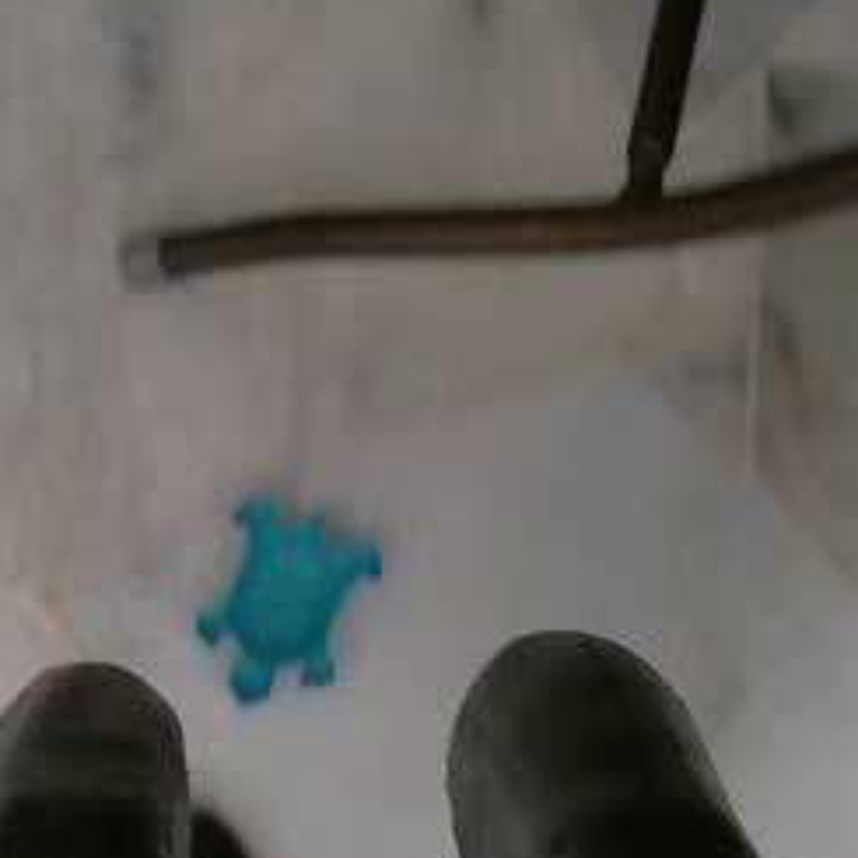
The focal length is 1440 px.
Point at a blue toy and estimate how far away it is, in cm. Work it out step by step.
Location: (292, 590)
Edges: (247, 707), (318, 513)
Apparent size = √((318 - 247)² + (707 - 513)²) = 207 px
Physical size ≈ 9.4 cm
Depth = focal length · physical size / apparent size = 1440 · 9.4 / 207 = 65.4 cm
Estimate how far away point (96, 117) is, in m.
0.66
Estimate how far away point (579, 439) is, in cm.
66.4
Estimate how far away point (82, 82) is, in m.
0.67
